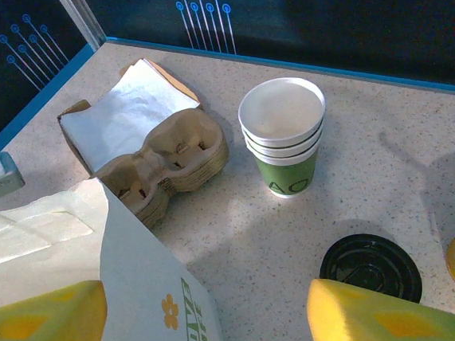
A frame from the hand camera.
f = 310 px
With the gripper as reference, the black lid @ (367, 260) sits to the right.
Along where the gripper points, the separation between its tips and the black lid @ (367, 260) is 19cm.
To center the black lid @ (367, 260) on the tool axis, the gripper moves 17cm to the right and 15cm down.
